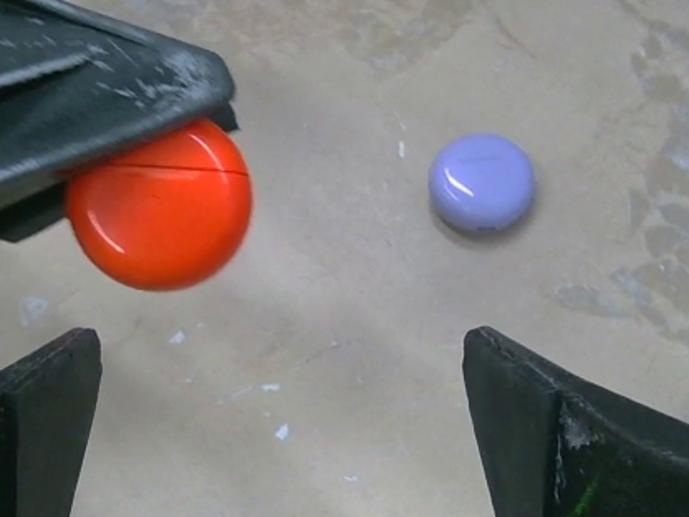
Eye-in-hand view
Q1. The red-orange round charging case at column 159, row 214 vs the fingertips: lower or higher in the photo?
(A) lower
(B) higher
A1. (B) higher

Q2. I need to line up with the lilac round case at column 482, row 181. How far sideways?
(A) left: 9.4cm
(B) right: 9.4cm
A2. (B) right: 9.4cm

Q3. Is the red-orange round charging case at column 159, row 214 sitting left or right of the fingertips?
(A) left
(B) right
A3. (A) left

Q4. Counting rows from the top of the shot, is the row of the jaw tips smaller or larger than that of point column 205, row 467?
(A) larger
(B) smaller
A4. (B) smaller

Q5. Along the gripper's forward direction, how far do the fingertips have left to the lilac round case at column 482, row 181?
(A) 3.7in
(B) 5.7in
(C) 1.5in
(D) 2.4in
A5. (B) 5.7in

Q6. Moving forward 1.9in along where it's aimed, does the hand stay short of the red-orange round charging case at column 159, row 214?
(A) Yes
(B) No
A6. (B) No

